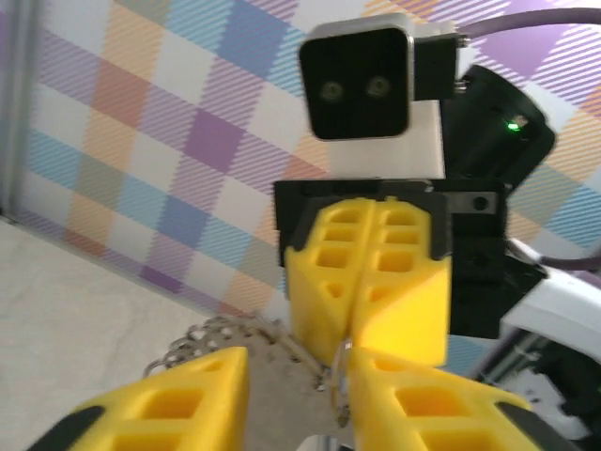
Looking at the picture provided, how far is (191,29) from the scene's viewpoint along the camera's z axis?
566 mm

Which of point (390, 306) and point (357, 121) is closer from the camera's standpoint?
point (390, 306)

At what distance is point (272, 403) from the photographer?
0.10m

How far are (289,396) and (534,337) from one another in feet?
2.44

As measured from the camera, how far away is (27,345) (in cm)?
51.1

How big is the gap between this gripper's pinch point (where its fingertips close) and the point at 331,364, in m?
0.009

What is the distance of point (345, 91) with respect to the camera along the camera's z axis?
141 mm

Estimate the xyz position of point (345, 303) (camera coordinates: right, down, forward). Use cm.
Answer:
(1.3, 2.0, 9.7)

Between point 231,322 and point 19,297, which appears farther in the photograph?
point 19,297

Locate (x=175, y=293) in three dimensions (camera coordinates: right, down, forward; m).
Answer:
(-0.257, 0.143, 0.788)

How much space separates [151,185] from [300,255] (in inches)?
25.12

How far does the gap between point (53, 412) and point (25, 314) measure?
0.547 ft

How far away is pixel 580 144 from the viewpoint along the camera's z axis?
56.5 cm

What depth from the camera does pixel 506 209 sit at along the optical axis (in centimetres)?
15.4

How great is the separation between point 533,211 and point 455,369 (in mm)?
369

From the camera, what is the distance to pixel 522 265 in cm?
24.6

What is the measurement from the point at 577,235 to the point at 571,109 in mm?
218

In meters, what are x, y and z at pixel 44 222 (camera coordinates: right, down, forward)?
(-0.515, -0.009, 0.751)

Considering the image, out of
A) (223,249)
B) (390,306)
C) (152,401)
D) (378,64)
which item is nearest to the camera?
(152,401)

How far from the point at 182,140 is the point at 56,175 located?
27.3 cm

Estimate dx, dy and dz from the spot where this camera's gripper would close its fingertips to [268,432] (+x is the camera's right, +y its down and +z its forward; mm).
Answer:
(-9, 24, 13)

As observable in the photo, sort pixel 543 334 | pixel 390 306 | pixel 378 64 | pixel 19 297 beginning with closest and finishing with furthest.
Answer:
1. pixel 390 306
2. pixel 378 64
3. pixel 543 334
4. pixel 19 297

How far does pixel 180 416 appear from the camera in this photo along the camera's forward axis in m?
0.07

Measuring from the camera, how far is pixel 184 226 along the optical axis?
28.24 inches

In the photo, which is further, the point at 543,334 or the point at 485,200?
the point at 543,334

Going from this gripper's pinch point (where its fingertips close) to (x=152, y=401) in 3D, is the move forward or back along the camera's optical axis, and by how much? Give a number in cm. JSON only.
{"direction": "back", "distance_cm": 2.3}

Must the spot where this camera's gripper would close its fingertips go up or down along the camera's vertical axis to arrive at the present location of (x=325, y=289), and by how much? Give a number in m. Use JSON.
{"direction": "up", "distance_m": 0.018}
